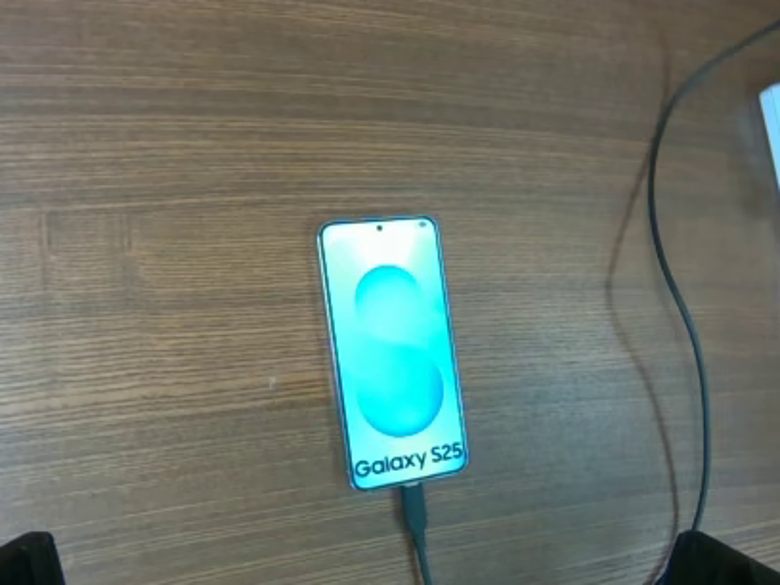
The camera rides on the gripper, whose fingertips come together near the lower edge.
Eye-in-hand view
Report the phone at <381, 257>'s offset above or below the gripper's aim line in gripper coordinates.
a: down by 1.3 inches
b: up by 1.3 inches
a

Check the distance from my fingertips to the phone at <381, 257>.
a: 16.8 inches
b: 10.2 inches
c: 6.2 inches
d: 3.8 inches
b

